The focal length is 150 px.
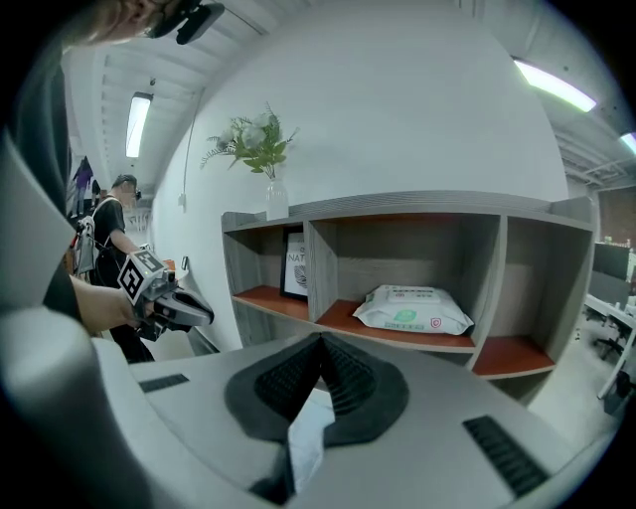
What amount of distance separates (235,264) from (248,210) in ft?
0.747

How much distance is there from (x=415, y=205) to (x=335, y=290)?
27.5 centimetres

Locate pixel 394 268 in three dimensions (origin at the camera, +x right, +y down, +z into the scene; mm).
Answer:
(169, 29, 322)

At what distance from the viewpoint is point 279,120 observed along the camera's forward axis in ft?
1.376

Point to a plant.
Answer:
[253, 140]

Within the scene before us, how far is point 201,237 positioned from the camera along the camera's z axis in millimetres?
827

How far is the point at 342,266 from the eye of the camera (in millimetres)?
384

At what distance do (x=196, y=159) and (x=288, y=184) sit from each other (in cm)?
104.0

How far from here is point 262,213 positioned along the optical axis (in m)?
0.493

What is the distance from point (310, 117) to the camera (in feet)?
1.199

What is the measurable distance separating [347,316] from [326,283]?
8.6 cm

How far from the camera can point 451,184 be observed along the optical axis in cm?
23.7

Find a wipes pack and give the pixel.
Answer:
(412, 311)

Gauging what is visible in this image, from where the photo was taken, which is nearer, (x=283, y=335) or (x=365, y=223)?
(x=365, y=223)

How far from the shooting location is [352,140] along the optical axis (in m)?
0.323

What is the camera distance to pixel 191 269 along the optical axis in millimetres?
1020

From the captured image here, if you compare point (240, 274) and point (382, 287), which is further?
point (240, 274)

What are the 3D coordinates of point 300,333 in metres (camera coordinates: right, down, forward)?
(-0.068, 0.274, 0.498)
